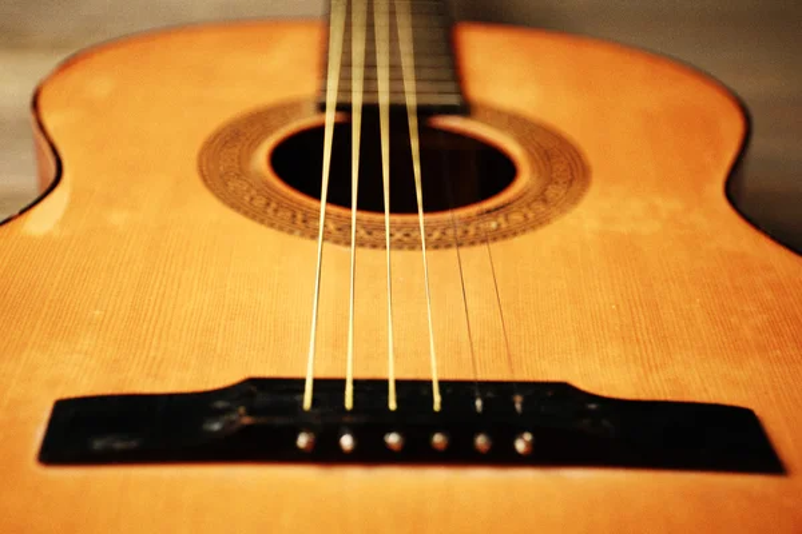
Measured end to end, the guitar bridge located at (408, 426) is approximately 18 cm.
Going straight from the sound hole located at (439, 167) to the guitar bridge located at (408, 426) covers 17 cm.
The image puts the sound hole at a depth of 47 cm.
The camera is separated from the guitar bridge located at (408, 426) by 31 cm.
